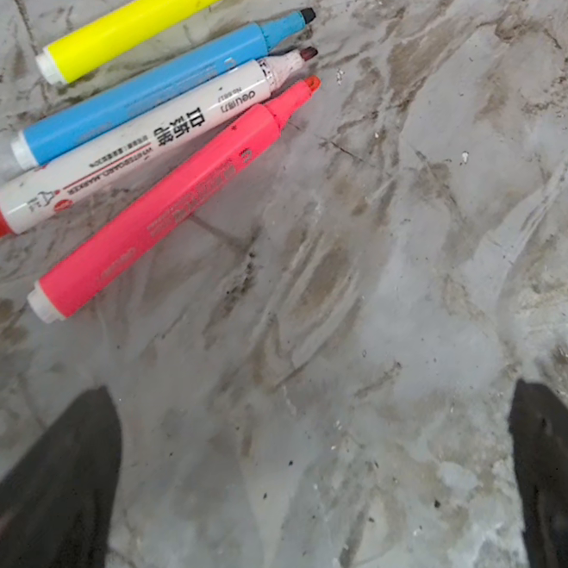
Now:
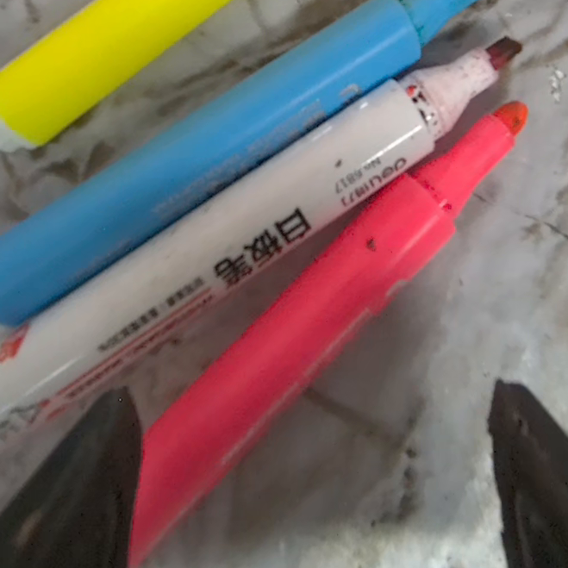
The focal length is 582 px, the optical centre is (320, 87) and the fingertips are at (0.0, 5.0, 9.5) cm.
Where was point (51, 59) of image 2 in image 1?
[81, 37]
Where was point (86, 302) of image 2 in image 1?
[86, 150]
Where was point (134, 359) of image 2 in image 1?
[106, 178]
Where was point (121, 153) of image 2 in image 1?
[108, 90]
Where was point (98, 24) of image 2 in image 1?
[107, 23]
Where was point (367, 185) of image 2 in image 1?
[234, 102]
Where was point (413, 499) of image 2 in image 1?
[251, 280]
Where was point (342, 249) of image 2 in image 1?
[222, 135]
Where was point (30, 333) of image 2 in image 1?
[53, 163]
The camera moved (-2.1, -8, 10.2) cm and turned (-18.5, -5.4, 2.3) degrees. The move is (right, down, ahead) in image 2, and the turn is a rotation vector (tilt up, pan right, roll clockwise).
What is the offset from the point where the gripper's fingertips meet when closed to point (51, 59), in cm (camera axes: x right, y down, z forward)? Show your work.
In image 1: (81, 37)
Lens distortion: small
Without the rotation = (81, 37) rotated by (18.5, 5.4, -2.3) degrees = (121, -150)
Disparity in y = -150 − 59 = -209 px
Pixels from centre = -150 − 87 = -237 px
Depth = (focal length × move down − pixels from centre × move ahead) / disparity = (582 × (-8) − (-237) × 10.2) / (-209) = (-4656 − (-2417.4)) / (-209) = -2238.6 / (-209) = 10.7 cm
Right of the camera = (x − centre x) × depth / focal length = (51 − 320) × 10.7 / 582 = -4.9 cm
Down from the camera = (y − centre y) × depth / focal length = (59 − 87) × 10.7 / 582 = -0.5 cm
From the fingertips = (right, down, depth) − fingertips = (-4.9, -0.5, 10.7) − (0.0, 5.0, 9.5) = (-4.9, -5.5, 1.2) cm
Between the fingers? no
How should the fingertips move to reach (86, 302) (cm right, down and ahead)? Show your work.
In image 1: (86, 150)
Lens distortion: small
Without the rotation = (86, 150) rotated by (18.5, 5.4, -2.3) degrees = (144, -31)
Disparity in y = -31 − 302 = -333 px
Pixels from centre = -31 − 87 = -118 px
Depth = (focal length × move down − pixels from centre × move ahead) / disparity = (582 × (-8) − (-118) × 10.2) / (-333) = (-4656 − (-1203.6)) / (-333) = -3452.4 / (-333) = 10.4 cm
Right of the camera ≈ -4.2 cm
Down from the camera ≈ 3.6 cm
From the fingertips = (right, down, depth) − fingertips = (-4.2, 3.6, 10.4) − (0.0, 5.0, 9.5) = (-4.2, -1.4, 0.9) cm
Between the fingers? maybe
